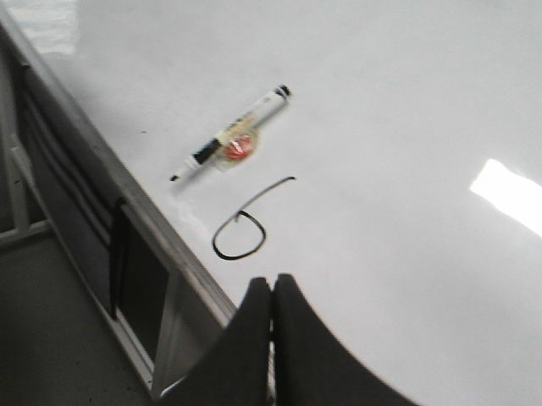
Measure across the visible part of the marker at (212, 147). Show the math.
True span ≈ 14.5 cm
Endpoints: (172, 180), (288, 89)
Span in pixels = √((288 - 172)² + (180 - 89)²) = 147 px
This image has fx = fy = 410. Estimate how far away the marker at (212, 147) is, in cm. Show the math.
Depth = focal length × true span / span in pixels = 410 × 14.5 / 147 = 40.4 cm
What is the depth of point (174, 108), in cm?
46.2
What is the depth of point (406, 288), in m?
0.317
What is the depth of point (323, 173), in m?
0.372
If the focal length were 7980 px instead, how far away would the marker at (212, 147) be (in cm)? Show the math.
Depth = focal length × true span / span in pixels = 7980 × 14.5 / 147 = 787.1 cm
